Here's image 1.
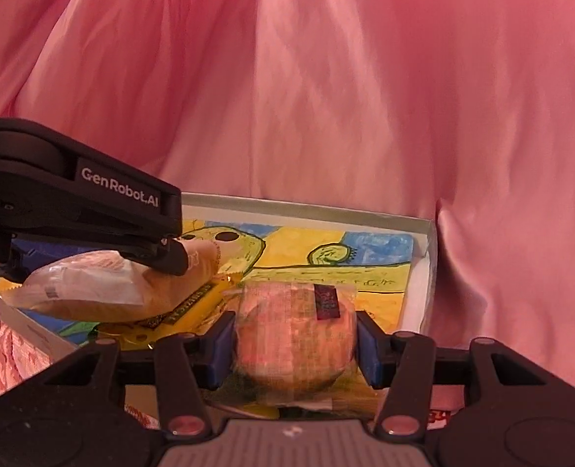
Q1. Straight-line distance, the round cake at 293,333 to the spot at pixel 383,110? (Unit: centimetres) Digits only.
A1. 23.5

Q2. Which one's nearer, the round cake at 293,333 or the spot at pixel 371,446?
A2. spot at pixel 371,446

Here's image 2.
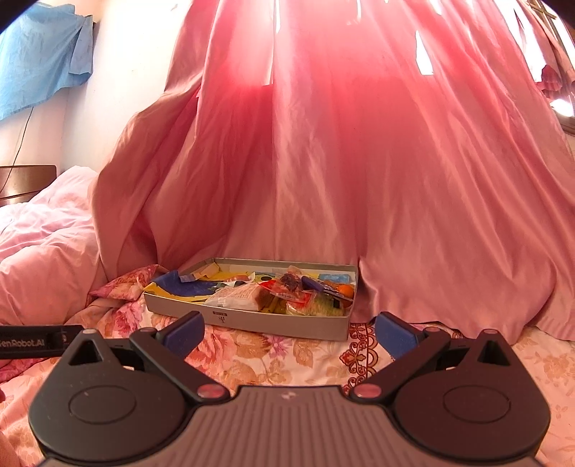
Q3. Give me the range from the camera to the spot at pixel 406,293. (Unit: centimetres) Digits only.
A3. 45.8

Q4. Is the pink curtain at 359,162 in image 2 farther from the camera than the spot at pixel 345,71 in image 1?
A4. Yes.

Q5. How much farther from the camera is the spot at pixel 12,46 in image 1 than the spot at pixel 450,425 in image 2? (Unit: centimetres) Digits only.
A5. 27.7

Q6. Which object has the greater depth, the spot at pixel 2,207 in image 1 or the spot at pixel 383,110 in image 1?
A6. spot at pixel 383,110 in image 1

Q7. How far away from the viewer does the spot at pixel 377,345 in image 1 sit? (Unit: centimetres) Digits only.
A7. 9.7

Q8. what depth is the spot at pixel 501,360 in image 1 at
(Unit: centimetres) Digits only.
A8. 7.7

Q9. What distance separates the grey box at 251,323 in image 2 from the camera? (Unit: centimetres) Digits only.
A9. 35.4

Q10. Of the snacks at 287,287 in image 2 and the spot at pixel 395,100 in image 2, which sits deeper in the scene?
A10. spot at pixel 395,100 in image 2

